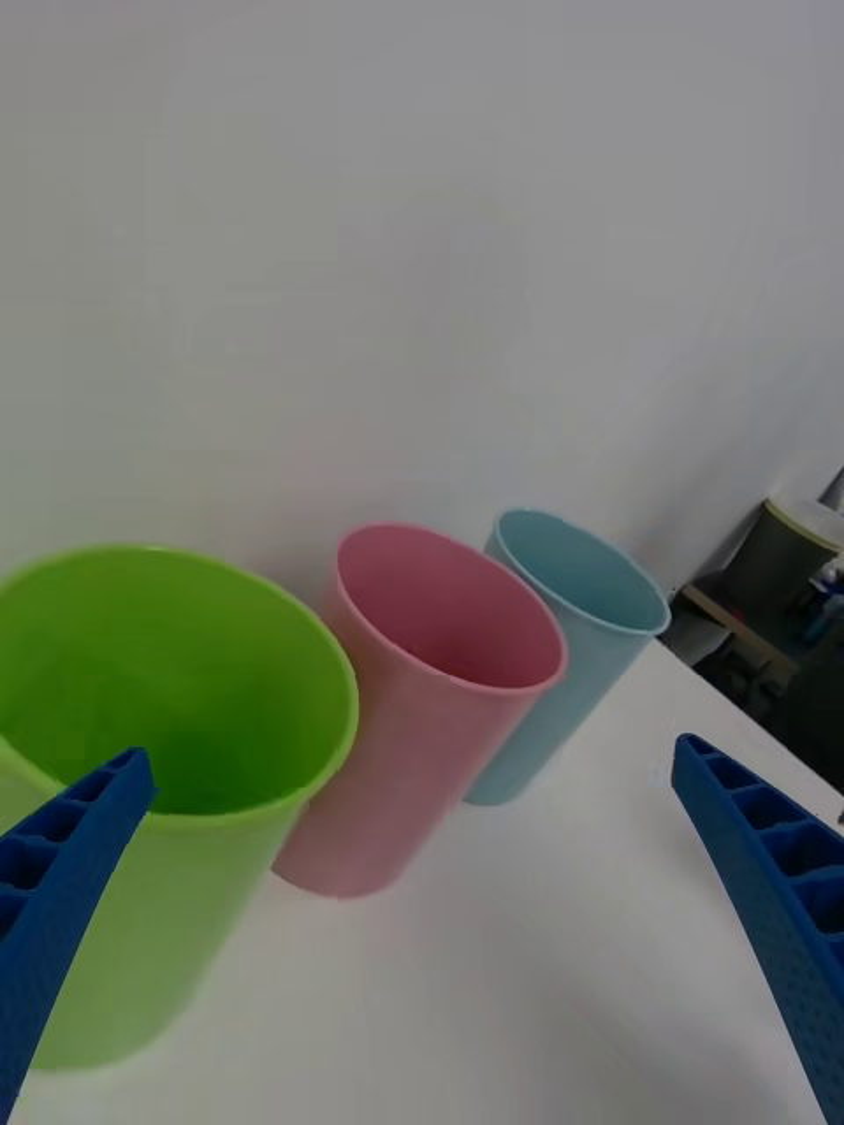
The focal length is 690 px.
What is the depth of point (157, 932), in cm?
28.8
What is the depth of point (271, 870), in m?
0.485
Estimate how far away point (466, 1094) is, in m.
0.416
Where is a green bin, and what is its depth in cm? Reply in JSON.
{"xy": [159, 705], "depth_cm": 40.7}
